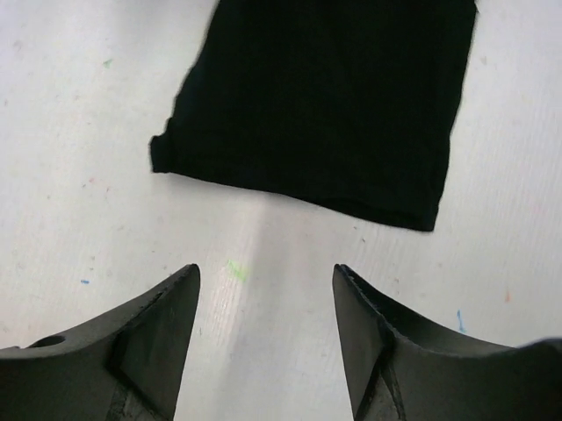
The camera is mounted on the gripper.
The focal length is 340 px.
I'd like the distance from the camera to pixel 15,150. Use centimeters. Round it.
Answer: About 25 centimeters
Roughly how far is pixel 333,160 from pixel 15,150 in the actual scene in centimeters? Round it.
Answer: About 23 centimeters
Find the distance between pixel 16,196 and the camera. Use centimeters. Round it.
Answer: About 25 centimeters
